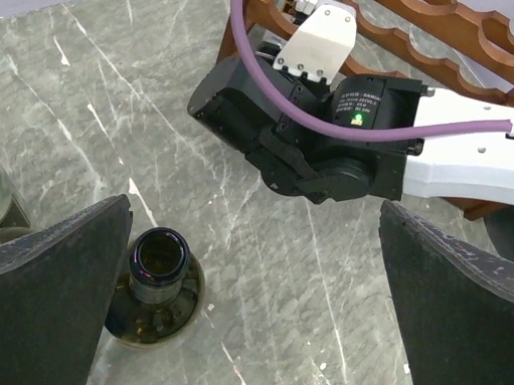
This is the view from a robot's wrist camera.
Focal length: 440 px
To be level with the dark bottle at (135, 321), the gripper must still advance 0.014 m.
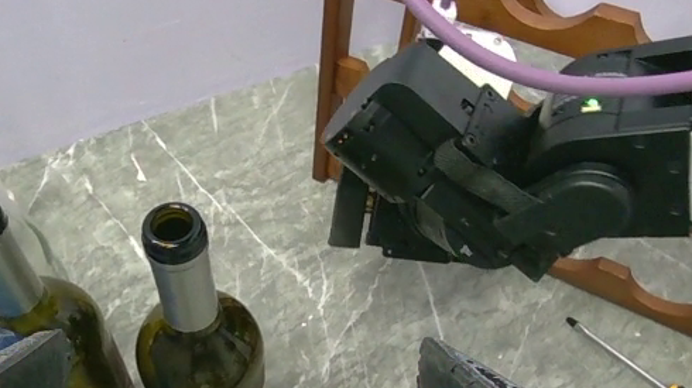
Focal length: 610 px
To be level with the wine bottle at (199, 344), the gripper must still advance 0.097 m.
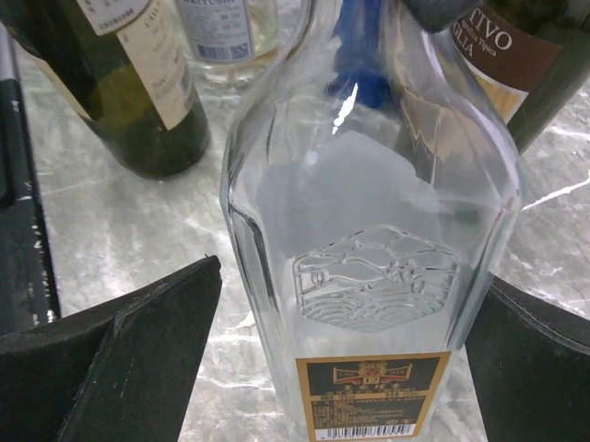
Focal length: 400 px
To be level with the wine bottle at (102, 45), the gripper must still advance 0.104 m.
